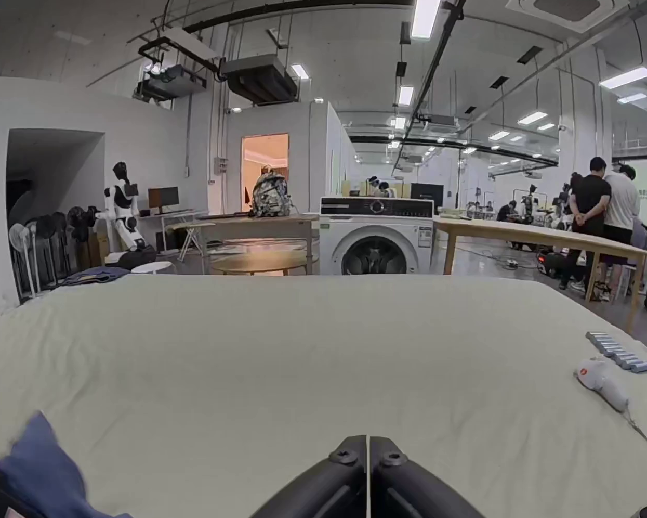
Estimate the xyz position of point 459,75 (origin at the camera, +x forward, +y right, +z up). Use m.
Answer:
(7.545, 3.905, 5.944)

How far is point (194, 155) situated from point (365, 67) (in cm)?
567.6

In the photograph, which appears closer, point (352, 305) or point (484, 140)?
point (352, 305)

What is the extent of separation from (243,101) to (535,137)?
319.66 inches

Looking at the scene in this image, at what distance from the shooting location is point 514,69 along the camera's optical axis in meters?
6.303

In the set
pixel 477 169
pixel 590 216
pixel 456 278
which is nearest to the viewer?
pixel 456 278

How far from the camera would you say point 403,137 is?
822.5 centimetres

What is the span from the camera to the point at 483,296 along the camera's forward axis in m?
0.787

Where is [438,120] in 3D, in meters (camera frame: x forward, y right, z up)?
(7.833, 3.231, 4.230)

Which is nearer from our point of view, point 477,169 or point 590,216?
point 590,216

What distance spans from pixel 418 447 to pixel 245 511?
0.655 ft

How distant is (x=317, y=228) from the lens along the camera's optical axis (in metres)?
1.725

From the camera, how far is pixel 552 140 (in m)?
6.718

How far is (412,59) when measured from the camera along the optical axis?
7.101 m

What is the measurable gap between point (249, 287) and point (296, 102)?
6.401 metres

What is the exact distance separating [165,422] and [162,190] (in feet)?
19.253

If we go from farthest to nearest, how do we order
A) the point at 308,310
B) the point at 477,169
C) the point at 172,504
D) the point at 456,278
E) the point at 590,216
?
the point at 477,169
the point at 590,216
the point at 456,278
the point at 308,310
the point at 172,504

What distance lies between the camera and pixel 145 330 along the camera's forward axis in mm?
610

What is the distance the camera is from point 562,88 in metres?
4.523

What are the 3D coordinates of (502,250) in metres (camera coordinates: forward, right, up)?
(5.318, 3.634, 0.278)

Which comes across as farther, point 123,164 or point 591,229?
point 123,164

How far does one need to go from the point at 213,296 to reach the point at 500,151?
8.845 m

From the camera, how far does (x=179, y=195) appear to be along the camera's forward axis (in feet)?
20.035
